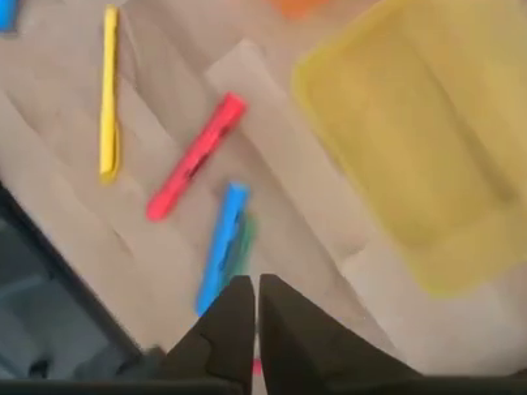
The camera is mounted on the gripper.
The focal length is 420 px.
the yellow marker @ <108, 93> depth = 33.6 centimeters
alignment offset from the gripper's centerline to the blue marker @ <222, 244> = 0.6 centimeters to the left; 8.5 centimeters down
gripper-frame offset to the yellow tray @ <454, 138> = 16.8 centimeters to the right; 0.2 centimeters up; 22.2 centimeters forward
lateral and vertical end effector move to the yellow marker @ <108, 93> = 9.6 centimeters to the left; 3.3 centimeters up
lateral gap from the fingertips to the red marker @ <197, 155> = 2.6 centimeters to the left
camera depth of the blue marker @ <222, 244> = 34.8 centimeters
